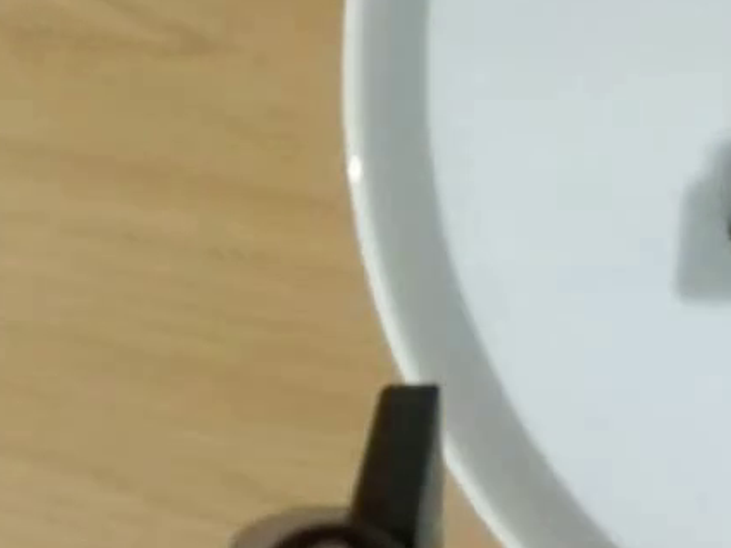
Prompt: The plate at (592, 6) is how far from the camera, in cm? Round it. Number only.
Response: 21

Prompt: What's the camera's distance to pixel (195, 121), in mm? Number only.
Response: 216

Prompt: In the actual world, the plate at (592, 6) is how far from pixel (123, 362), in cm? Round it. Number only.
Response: 10

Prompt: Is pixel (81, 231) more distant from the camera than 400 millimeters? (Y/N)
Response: N

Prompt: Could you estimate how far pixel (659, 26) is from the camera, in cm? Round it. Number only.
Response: 21

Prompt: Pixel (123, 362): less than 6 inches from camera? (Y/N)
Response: N

